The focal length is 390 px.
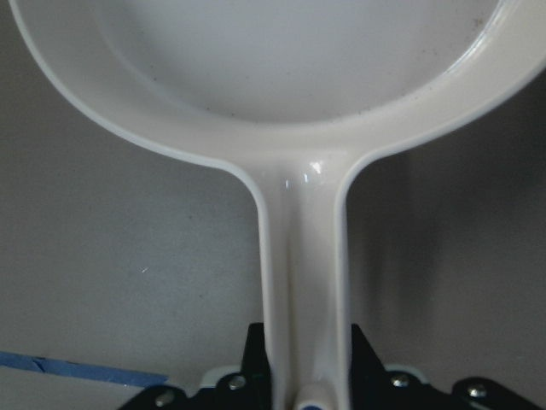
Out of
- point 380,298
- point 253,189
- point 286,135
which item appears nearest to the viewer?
point 253,189

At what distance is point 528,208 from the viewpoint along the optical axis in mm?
190

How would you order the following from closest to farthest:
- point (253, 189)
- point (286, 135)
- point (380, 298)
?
1. point (253, 189)
2. point (286, 135)
3. point (380, 298)

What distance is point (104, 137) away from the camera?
0.698 feet

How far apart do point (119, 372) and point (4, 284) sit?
8.7cm

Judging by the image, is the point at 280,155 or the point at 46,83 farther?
the point at 46,83

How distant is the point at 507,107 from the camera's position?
0.18 metres

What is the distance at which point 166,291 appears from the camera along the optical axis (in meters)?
0.22

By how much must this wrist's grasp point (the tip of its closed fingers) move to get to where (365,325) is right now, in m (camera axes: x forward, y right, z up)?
(0.051, 0.036, -0.006)

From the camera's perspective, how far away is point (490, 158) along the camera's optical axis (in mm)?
189

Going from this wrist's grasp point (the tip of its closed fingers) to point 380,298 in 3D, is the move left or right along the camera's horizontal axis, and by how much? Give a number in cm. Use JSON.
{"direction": "right", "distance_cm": 4.3}

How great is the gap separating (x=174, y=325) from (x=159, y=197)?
0.07 metres

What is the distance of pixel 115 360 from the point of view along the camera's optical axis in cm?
23.6

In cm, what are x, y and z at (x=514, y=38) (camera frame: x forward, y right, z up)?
(15.4, 9.3, 6.4)

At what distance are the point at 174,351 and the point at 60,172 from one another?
120 mm

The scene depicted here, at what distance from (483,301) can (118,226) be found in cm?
19.9

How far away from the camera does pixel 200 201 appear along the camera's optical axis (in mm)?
212

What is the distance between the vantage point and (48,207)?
0.22 meters

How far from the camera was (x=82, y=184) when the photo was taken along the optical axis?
219mm

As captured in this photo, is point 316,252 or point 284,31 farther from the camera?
point 284,31

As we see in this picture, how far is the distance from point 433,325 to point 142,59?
0.647 ft

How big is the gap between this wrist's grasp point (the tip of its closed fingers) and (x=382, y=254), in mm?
69

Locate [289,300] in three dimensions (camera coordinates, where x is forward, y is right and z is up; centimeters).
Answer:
(14.6, 0.4, -3.6)

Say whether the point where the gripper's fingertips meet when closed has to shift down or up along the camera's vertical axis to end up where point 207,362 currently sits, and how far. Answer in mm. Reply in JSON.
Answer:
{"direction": "down", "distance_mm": 33}

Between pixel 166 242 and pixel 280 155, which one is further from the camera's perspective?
pixel 166 242

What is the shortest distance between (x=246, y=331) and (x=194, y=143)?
115mm

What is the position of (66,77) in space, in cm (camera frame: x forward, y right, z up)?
(15.5, -8.3, 4.9)
